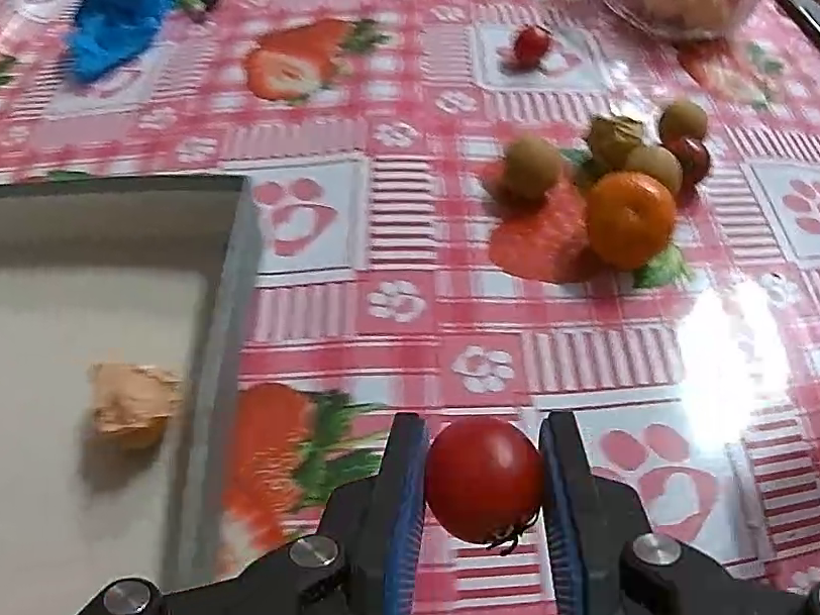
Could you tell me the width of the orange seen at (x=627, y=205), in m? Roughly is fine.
about 0.03 m
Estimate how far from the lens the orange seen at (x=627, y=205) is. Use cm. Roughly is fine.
about 22 cm
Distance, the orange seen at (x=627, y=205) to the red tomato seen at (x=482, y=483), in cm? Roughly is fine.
about 14 cm
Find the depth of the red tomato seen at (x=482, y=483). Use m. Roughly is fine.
about 0.10 m
